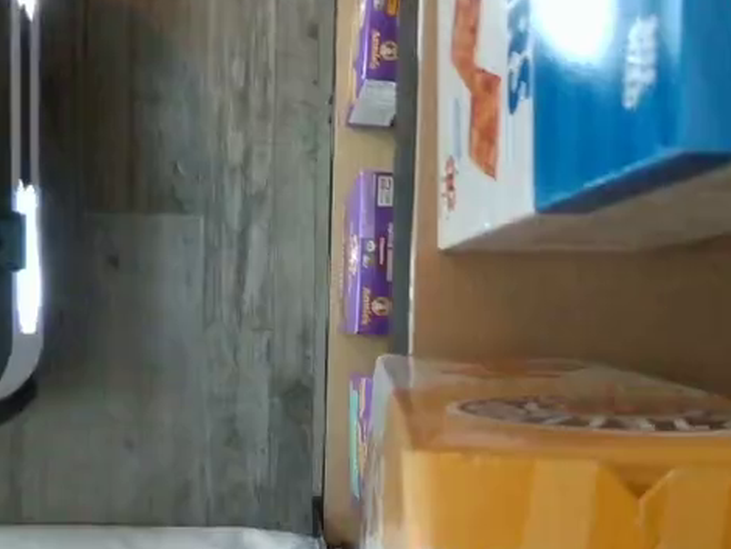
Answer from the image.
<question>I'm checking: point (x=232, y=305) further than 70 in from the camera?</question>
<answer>no</answer>
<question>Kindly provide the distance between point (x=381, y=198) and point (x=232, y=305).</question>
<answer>12.9 in</answer>
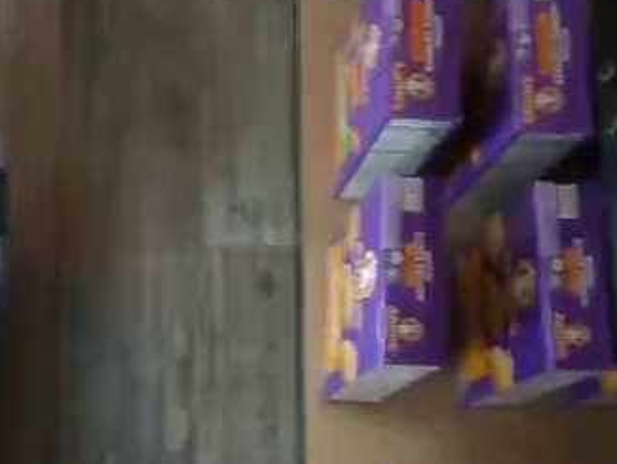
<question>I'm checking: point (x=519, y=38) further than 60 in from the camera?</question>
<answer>no</answer>
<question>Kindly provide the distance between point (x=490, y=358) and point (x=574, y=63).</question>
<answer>9.5 in</answer>
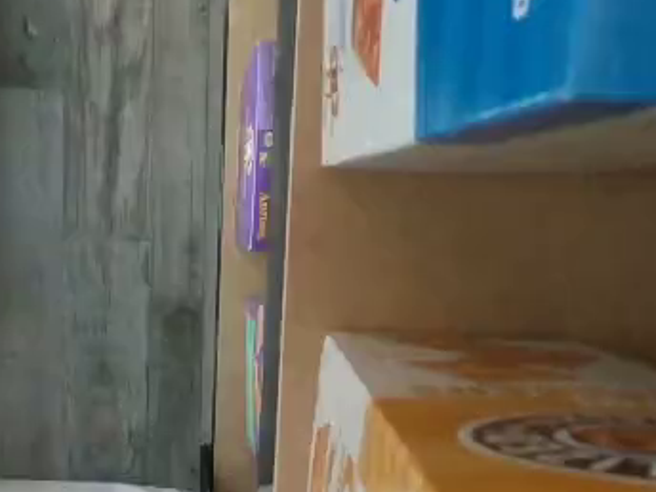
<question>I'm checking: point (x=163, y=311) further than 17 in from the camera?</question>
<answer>yes</answer>
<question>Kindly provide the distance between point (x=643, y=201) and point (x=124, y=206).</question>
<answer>30.1 in</answer>
